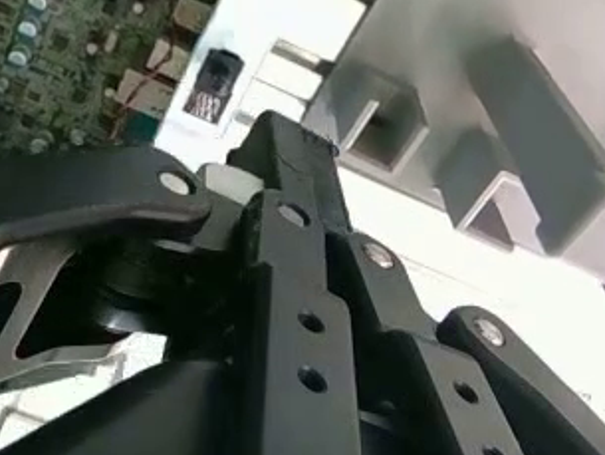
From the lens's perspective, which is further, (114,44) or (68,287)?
(114,44)

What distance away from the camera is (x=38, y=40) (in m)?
0.339

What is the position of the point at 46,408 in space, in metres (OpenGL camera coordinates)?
(-0.086, -0.061, -0.258)

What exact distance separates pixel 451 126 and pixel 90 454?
338mm

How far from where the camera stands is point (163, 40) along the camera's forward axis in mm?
314

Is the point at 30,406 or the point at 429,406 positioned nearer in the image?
the point at 429,406

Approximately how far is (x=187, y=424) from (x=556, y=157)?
0.777 ft

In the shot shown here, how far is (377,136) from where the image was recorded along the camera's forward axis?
364 mm

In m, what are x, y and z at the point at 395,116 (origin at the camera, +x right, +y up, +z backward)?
(0.042, 0.052, -0.367)

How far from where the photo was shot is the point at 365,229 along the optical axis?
0.427 m

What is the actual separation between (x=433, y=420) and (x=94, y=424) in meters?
0.038

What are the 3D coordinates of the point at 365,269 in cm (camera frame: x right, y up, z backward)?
(0.9, -0.6, -12.0)

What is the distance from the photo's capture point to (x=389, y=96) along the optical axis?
14.59 inches

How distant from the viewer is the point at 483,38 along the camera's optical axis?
14.31 inches

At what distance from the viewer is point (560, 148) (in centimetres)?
29.0

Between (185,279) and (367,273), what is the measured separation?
0.091 feet

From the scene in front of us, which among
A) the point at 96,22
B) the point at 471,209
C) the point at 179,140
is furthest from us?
the point at 471,209

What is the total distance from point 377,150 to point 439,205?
7.6cm

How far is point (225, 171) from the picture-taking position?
136 mm

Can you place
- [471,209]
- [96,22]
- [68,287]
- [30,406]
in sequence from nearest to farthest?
1. [68,287]
2. [30,406]
3. [96,22]
4. [471,209]

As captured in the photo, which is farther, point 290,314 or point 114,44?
point 114,44

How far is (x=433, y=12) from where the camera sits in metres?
0.356

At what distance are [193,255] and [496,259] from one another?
354 millimetres
